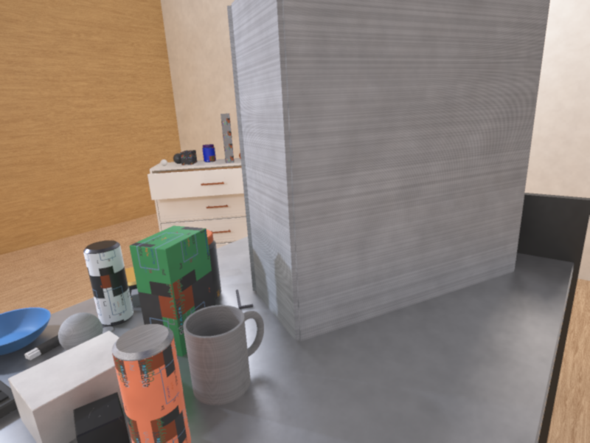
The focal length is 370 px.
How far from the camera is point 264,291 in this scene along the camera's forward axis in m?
0.648

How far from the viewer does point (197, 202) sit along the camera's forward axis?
88.65 inches

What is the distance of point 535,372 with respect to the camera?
460 millimetres

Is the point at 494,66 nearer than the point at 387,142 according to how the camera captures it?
No

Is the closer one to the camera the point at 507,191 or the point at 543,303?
the point at 543,303

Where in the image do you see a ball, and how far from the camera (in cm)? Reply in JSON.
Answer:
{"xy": [79, 329], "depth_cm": 52.1}

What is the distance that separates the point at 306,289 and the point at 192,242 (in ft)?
0.573

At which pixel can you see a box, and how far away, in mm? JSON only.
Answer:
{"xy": [65, 388], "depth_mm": 388}

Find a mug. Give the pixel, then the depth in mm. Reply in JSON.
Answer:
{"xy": [220, 353], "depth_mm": 416}

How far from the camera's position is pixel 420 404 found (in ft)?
1.376

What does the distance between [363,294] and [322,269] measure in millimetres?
92

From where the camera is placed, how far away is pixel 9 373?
1.667 feet

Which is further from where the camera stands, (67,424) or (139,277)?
(139,277)

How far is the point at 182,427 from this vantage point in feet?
1.178

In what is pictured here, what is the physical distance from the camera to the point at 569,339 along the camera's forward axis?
5.791 feet

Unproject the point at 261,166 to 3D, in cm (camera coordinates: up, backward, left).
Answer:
(8.2, -55.5, 5.0)

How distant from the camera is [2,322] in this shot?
602 mm

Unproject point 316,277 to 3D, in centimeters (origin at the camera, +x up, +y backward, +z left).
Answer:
(-8.0, -53.0, -3.1)

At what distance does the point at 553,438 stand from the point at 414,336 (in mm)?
1153

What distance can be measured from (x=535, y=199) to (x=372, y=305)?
0.453 m
